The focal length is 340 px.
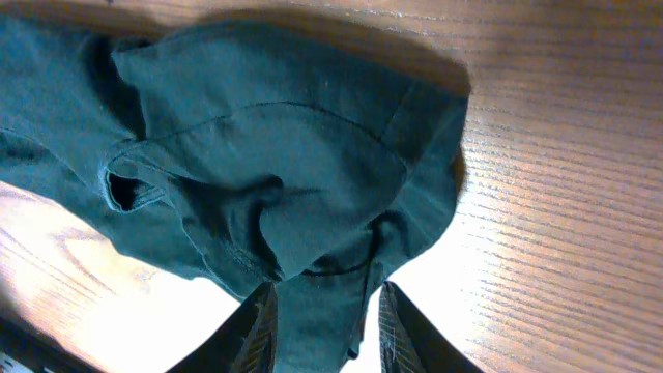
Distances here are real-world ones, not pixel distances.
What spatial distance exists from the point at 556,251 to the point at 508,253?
1.9cm

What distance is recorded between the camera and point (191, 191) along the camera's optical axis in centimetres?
15.8

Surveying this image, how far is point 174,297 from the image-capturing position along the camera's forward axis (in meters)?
0.263

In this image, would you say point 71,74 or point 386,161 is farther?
point 71,74

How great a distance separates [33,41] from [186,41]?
10.2cm

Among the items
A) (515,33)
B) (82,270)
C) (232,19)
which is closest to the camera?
(515,33)

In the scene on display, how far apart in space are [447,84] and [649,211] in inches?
3.59

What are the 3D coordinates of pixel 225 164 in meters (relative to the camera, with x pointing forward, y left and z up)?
(0.150, 0.046, 0.009)

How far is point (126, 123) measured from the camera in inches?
6.39

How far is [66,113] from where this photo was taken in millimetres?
175

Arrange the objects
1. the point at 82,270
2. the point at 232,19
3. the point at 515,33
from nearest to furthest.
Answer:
the point at 515,33 → the point at 232,19 → the point at 82,270

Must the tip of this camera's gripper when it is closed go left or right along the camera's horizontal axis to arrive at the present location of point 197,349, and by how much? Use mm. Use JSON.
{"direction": "left", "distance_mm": 23}

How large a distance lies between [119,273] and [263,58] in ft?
0.808

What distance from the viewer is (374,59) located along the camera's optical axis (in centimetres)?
14.6

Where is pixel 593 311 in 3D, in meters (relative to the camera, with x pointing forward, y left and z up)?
(0.149, -0.118, -0.057)

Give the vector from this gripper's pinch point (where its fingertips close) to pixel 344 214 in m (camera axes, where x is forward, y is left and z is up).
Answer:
(0.035, -0.006, 0.023)

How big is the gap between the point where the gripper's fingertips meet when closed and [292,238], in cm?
4.7

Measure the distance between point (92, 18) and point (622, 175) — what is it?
0.277m

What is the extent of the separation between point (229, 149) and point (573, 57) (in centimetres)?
13.8

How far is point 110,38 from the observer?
0.573 ft

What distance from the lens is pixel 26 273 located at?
346 mm

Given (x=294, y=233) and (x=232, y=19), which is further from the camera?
(x=232, y=19)

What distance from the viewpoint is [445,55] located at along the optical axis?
135 mm

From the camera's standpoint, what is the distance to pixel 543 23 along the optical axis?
0.394ft

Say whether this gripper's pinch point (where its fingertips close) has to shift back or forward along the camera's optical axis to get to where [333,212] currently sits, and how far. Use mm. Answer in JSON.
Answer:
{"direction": "forward", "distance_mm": 37}

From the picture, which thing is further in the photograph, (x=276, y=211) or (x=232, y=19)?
(x=232, y=19)

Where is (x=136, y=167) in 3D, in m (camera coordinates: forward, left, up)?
(0.166, 0.096, 0.009)
